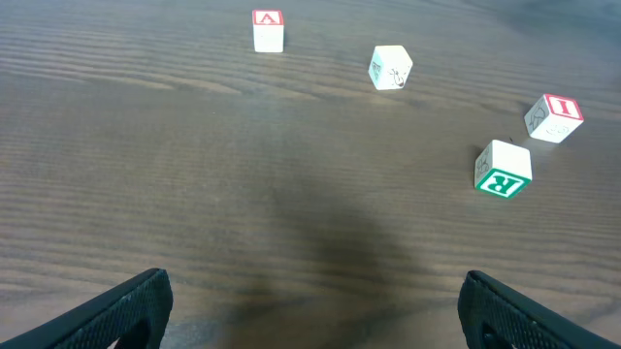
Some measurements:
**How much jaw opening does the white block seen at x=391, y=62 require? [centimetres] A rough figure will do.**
That'd be about 4 centimetres.

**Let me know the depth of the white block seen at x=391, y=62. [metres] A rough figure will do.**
Around 0.30 metres.

